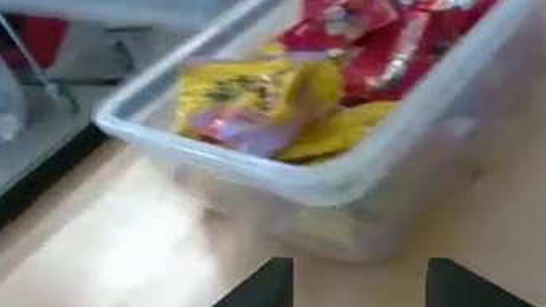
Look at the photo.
Question: From this vantage point, how far off is the point at 117,255?
(A) 0.423 metres
(B) 0.299 metres
Answer: (B)

Question: the camera and the point at 276,110 less than 0.5 metres apart?
(A) No
(B) Yes
Answer: (B)

Question: i need the depth for the point at 518,222
(A) 0.131 metres
(B) 0.331 metres
(C) 0.208 metres
(D) 0.083 metres
Answer: (C)

